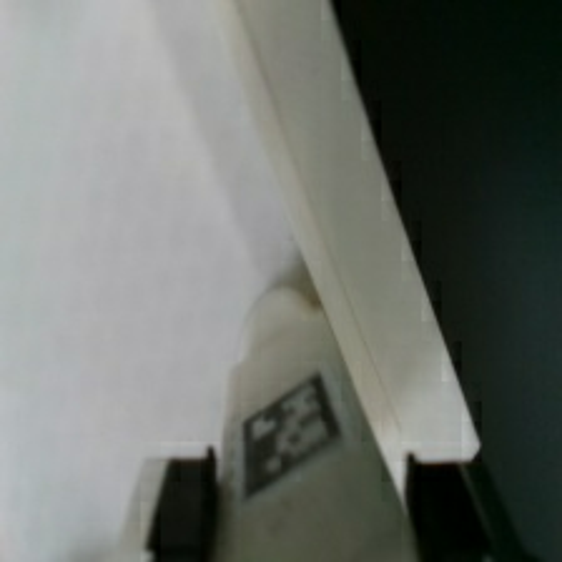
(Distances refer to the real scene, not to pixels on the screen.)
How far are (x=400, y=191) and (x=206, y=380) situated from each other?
0.264 feet

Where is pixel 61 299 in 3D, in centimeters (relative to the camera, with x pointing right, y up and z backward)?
(-7.5, -0.4, -13.3)

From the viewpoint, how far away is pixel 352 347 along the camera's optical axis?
0.398ft

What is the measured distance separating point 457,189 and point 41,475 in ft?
0.53

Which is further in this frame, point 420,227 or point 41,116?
point 420,227

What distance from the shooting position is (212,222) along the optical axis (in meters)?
0.14

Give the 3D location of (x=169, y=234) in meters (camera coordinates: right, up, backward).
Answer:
(-0.039, 0.008, -0.135)

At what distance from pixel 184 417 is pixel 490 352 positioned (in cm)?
12.0

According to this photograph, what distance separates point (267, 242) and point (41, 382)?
3.22 inches

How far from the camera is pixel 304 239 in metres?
0.12

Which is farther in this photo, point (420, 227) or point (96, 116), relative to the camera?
point (420, 227)

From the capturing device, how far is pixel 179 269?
5.38 inches

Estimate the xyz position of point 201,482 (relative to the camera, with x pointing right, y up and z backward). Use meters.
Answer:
(-0.016, -0.022, -0.076)

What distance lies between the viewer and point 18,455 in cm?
13.8

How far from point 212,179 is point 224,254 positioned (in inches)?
0.60

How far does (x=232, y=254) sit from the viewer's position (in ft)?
0.45

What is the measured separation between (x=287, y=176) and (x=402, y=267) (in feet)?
0.13

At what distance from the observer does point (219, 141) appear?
0.436 ft

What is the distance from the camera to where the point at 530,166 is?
0.498 feet

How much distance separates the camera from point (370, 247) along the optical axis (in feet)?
0.39
